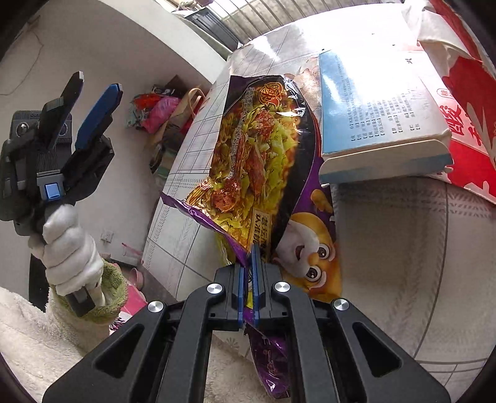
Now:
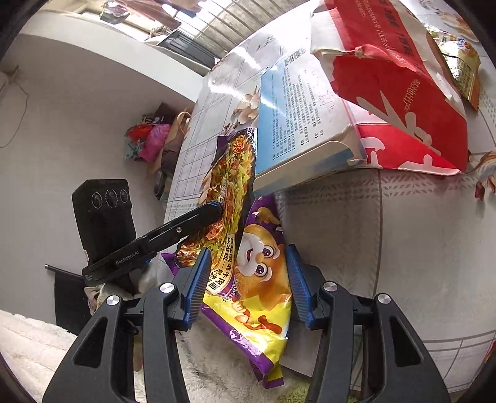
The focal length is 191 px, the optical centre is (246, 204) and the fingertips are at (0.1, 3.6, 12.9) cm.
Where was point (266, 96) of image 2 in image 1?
[331, 73]
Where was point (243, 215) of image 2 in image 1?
[288, 195]
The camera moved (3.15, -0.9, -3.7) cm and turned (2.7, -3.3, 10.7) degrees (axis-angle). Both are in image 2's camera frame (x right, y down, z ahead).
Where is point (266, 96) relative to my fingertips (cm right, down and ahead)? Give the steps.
Same point in image 1: (331, 73)
Lens distortion: too large to triangulate
Estimated depth ≈ 13.6 cm
Right of the camera ≈ 1.7 cm
Down from the camera ≈ -8.8 cm
From the fingertips = (right, down, depth) − fingertips = (1.7, -8.8, 13.6) − (0.1, 3.6, 12.9) = (1.6, -12.4, 0.7) cm
Between the fingers? no
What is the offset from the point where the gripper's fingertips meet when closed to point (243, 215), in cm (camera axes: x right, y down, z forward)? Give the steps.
Same point in image 1: (288, 195)
Lens distortion: small
With the camera's turn undone = (288, 195) rotated by (-2.7, 3.3, -10.7) degrees = (298, 195)
Disparity in x = 298 − 243 = 55 px
Pixels from centre = 298 − 246 = 52 px
Depth = (focal length × move right − pixels from centre × move ahead) / disparity = (191 × 3.15 − 52 × (-3.7)) / 55 = (601.65 − (-192.4)) / 55 = 794.05 / 55 = 14.4 cm
Right of the camera = (x − centre x) × depth / focal length = (243 − 246) × 14.4 / 191 = -0.2 cm
Down from the camera = (y − centre y) × depth / focal length = (215 − 204) × 14.4 / 191 = 0.8 cm
From the fingertips = (right, down, depth) − fingertips = (-0.2, 0.8, 14.4) − (0.1, 3.6, 12.9) = (-0.3, -2.8, 1.5) cm
Between the fingers? no
